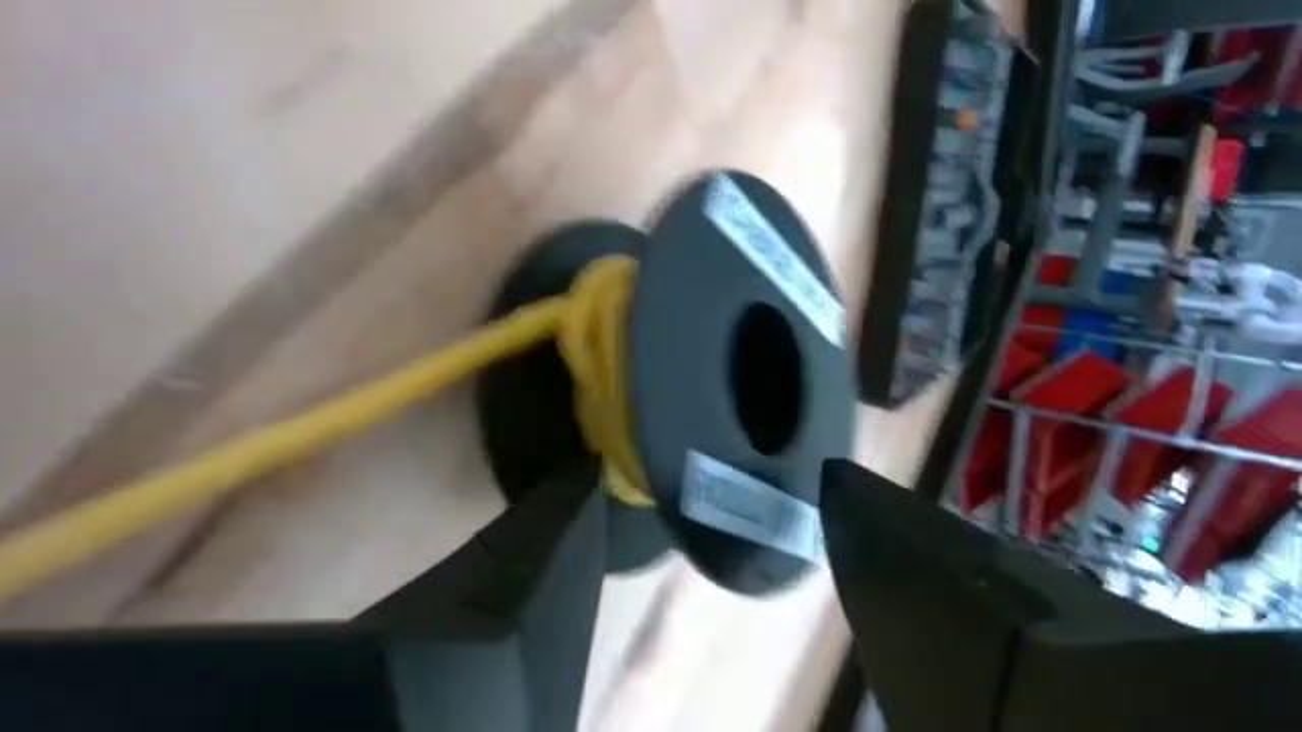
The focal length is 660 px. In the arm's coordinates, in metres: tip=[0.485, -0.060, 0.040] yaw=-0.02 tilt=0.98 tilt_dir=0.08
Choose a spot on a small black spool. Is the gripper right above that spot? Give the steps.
Small black spool: pixel (536, 446)
Where the gripper would land: (718, 481)
Error right in the image: about -0.010 m
Error up in the image: about 0.002 m
Image right, in the arm's axes = (cos(yaw), sin(yaw)) = (cos(-0.02), sin(-0.02)) = (1.000, -0.020)
Image up, in the arm's axes = (-sin(yaw), cos(yaw)) = (0.020, 1.000)
Move = error right * image right + error up * image up = -0.010 * (1.000, -0.020) + 0.002 * (0.020, 1.000) = (-0.010, 0.002) m
Target = tip + move = (0.485, -0.060) + (-0.010, 0.002) = (0.475, -0.058) m
Distance to move = sqrt((-0.010)^2 + 0.002^2) = 0.010 m
Lined up (within 0.02 m)? 0.010 < 0.02, so yes
